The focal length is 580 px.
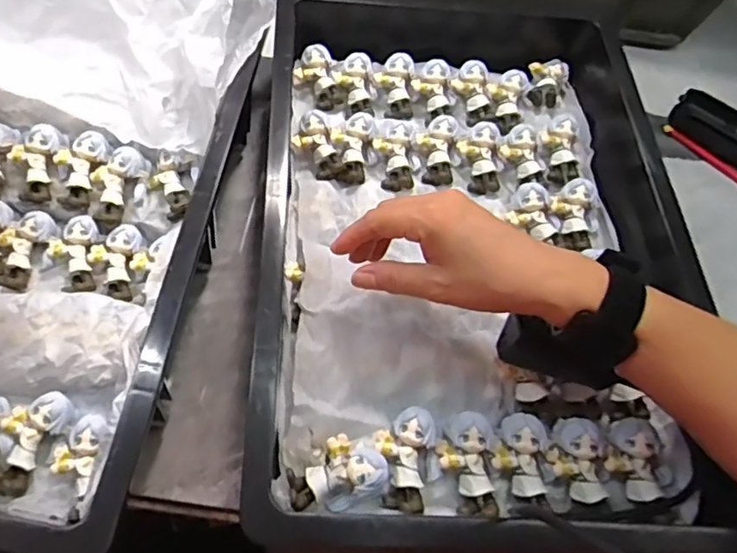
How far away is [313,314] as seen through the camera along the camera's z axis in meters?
0.422

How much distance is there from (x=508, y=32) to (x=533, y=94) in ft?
0.265

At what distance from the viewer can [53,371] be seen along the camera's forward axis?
39.0 centimetres

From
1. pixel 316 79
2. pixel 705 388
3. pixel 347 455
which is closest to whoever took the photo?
pixel 705 388

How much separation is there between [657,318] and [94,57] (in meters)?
0.446

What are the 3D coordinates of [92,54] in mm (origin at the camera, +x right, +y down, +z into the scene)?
(-229, -184, 446)

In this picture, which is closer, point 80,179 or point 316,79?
point 80,179

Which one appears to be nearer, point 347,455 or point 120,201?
point 347,455

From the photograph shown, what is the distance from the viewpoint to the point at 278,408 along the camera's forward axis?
41.9cm

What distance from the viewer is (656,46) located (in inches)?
24.87

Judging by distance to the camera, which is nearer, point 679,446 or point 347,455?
point 347,455

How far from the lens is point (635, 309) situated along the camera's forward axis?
0.354 m

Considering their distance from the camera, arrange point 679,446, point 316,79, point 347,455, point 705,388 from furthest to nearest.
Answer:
point 316,79
point 679,446
point 347,455
point 705,388

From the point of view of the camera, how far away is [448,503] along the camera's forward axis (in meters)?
0.399

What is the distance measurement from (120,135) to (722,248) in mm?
517

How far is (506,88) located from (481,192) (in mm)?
108

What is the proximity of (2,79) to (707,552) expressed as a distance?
1.864 feet

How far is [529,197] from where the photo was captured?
19.32 inches

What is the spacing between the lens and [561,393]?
438 mm

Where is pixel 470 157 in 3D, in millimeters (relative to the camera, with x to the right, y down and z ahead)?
(87, -106, 519)

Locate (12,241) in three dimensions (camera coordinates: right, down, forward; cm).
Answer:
(-27.4, -2.7, 42.0)

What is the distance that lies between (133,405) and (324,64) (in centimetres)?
34.5

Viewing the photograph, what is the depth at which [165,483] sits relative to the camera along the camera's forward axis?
0.402m
